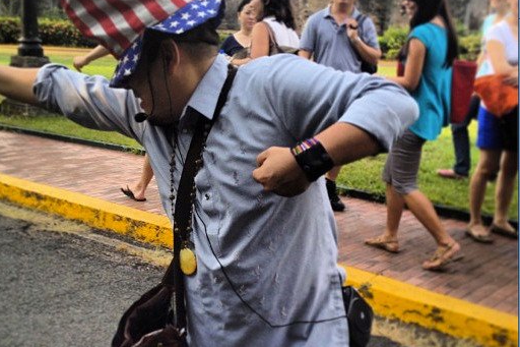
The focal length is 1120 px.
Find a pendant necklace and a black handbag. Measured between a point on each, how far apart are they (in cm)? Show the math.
Pendant necklace: pixel (188, 228), depth: about 233.5 cm
Black handbag: pixel (167, 333), depth: about 244.1 cm
Difference across the image: about 23.6 cm
Depth difference = 244.1 - 233.5 = 10.6 cm
Straight-line distance = sqrt(difference across the image^2 + depth difference^2) = sqrt(23.6^2 + 10.6^2) = 25.9 cm
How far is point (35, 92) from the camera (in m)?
2.439
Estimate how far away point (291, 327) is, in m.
2.292
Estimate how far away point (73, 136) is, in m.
2.969
